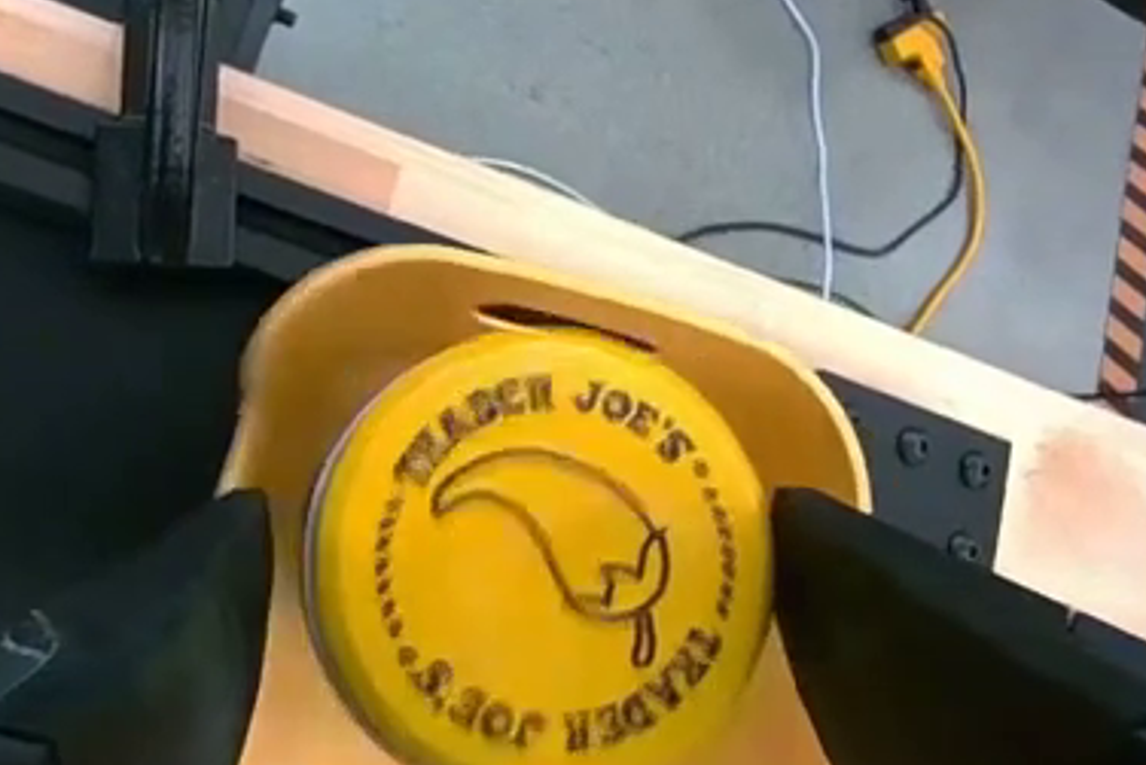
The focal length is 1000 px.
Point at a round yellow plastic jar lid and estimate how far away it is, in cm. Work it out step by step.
Position in the image: (540, 577)
Edge pixels: (306, 563), (769, 563)
Apparent size = 769 - 306 = 463 px
Physical size: about 4.8 cm
Distance from the camera = focal length * physical size / apparent size = 1000 * 4.8 / 463 = 10.4 cm
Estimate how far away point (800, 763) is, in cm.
17.5
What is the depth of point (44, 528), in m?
0.189
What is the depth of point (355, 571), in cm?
9.8
